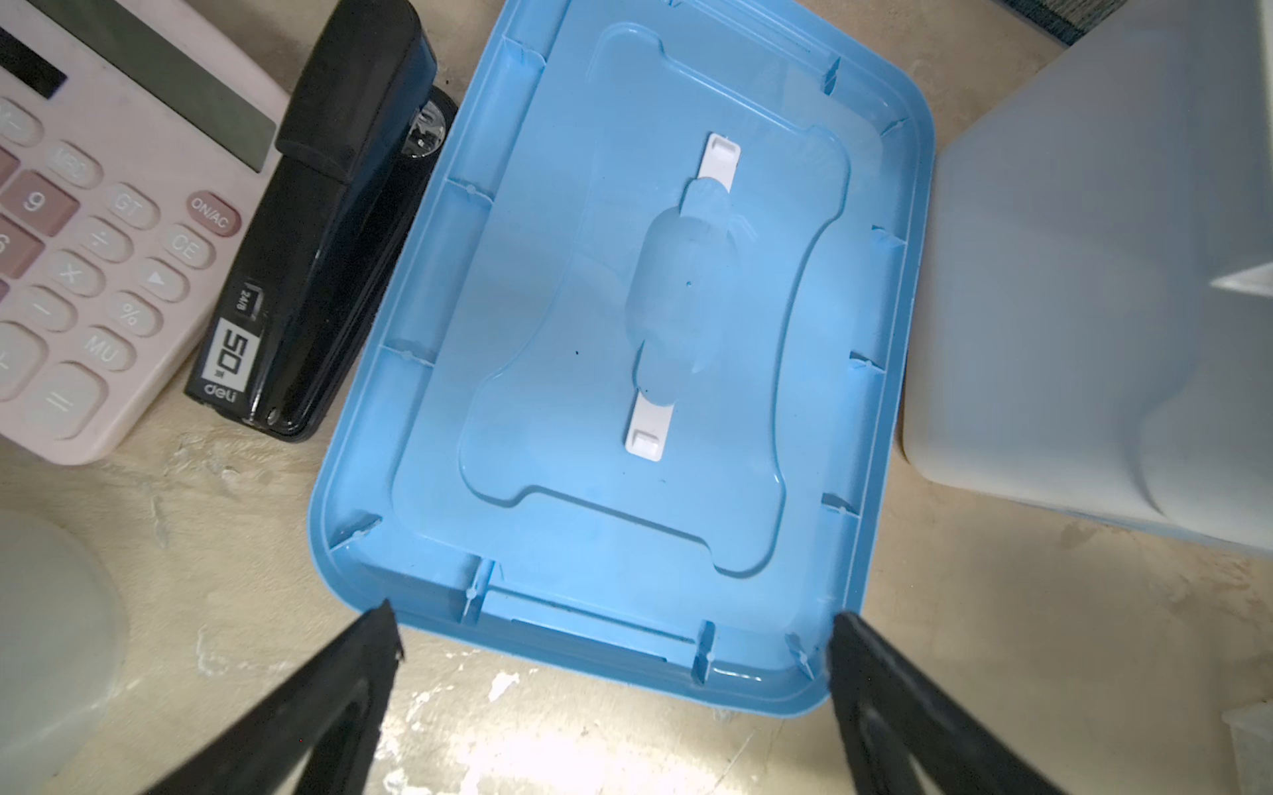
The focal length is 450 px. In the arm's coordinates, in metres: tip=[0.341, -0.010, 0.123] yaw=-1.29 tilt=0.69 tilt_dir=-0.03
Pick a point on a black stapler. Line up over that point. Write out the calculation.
Black stapler: pixel (310, 275)
Where the gripper would land: (547, 555)
Offset right in the image: about -0.086 m
Offset up in the image: about 0.094 m
Image right, in the arm's axes = (cos(yaw), sin(yaw)) = (cos(-1.29), sin(-1.29)) = (0.277, -0.961)
Image up, in the arm's axes = (-sin(yaw), cos(yaw)) = (0.961, 0.277)
Move = offset right * image right + offset up * image up = -0.086 * (0.277, -0.961) + 0.094 * (0.961, 0.277) = (0.067, 0.109) m
Goal = tip + move = (0.341, -0.010) + (0.067, 0.109) = (0.408, 0.099) m
Distance to move = sqrt(0.067^2 + 0.109^2) = 0.128 m
Lined up before the move (within 0.02 m)? 0.128 >= 0.02, so no
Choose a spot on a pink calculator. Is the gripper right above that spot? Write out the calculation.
Pink calculator: pixel (90, 240)
Where the gripper would land: (547, 555)
Offset right in the image: about -0.163 m
Offset up in the image: about 0.107 m
Image right, in the arm's axes = (cos(yaw), sin(yaw)) = (cos(-1.29), sin(-1.29)) = (0.277, -0.961)
Image up, in the arm's axes = (-sin(yaw), cos(yaw)) = (0.961, 0.277)
Move = offset right * image right + offset up * image up = -0.163 * (0.277, -0.961) + 0.107 * (0.961, 0.277) = (0.058, 0.186) m
Goal = tip + move = (0.341, -0.010) + (0.058, 0.186) = (0.399, 0.176) m
Distance to move = sqrt(0.058^2 + 0.186^2) = 0.195 m
Lined up (within 0.02 m)? 0.195 >= 0.02, so no
